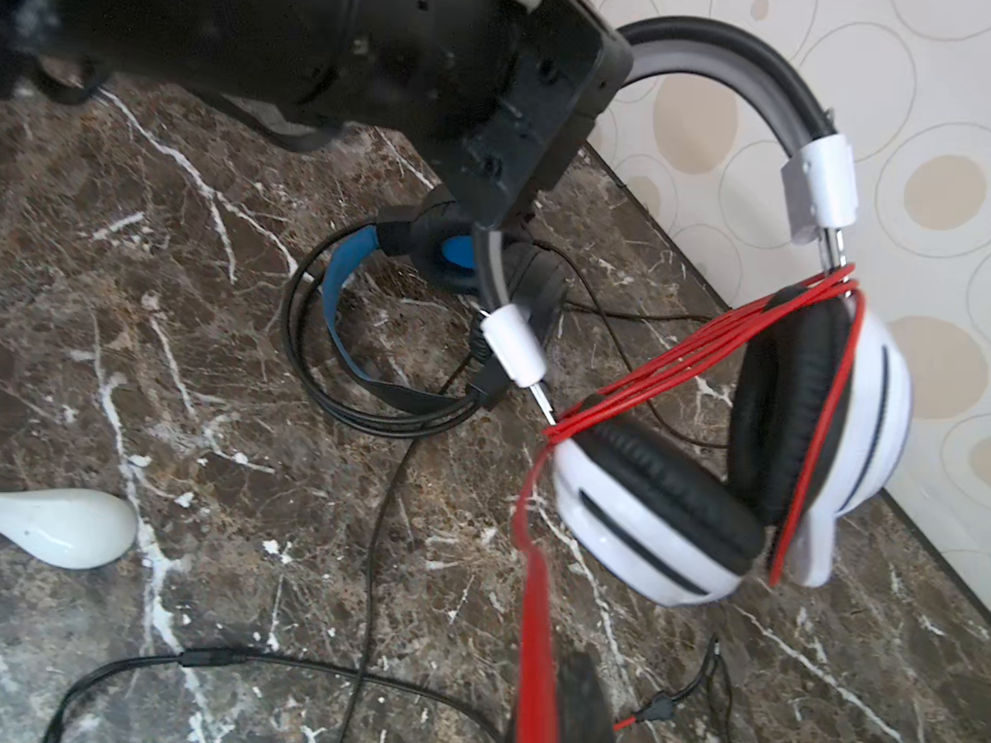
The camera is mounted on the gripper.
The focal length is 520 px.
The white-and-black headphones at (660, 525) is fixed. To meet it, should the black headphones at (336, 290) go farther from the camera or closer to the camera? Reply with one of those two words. Closer
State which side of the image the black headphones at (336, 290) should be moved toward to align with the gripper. Right
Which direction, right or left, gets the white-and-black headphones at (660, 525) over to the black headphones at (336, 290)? Left
